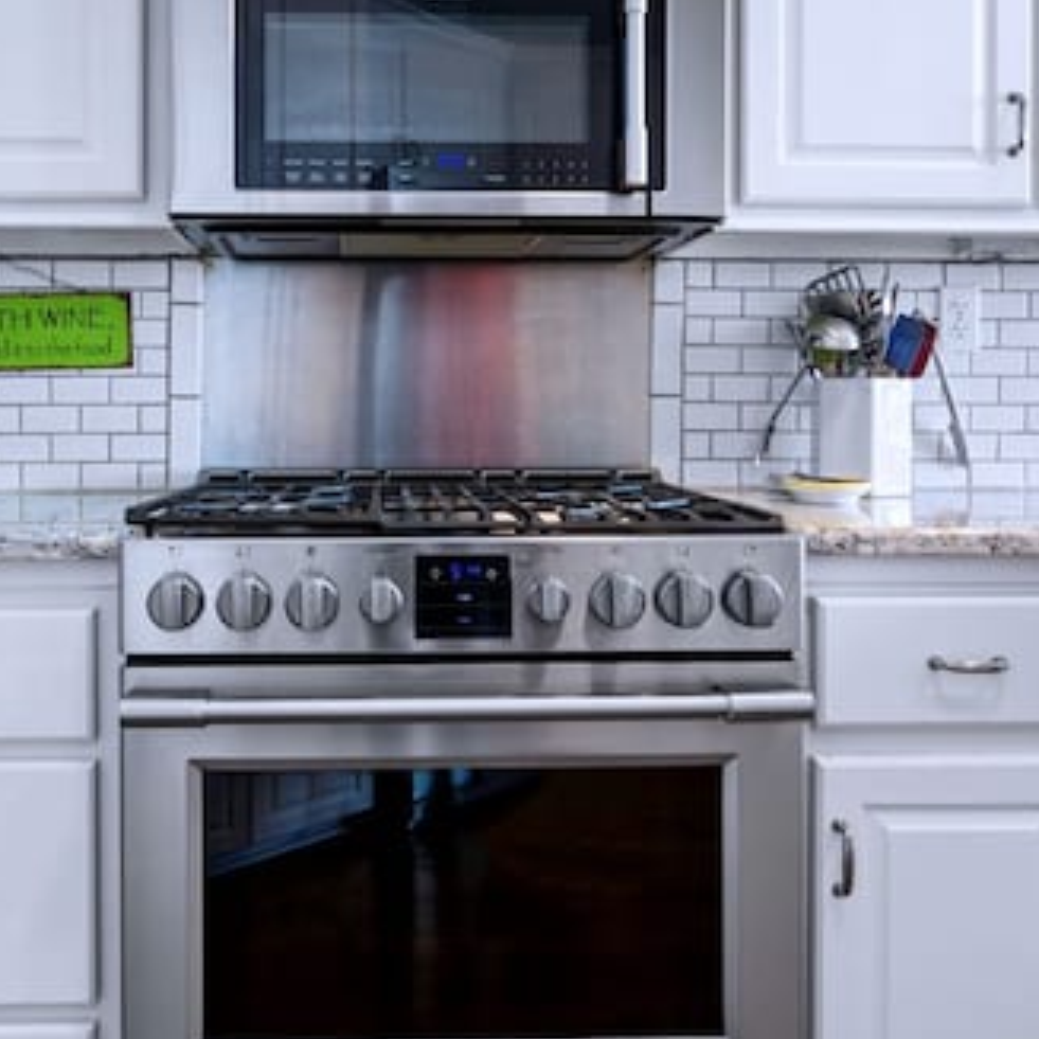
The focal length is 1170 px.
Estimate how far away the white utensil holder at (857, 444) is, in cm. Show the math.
Edge pixels: (875, 375), (875, 498)
Real size ≈ 19.7 cm
Size in pixels = 498 - 375 = 123 px
Depth = focal length * real size / size in pixels = 1170 * 19.7 / 123 = 187.4 cm
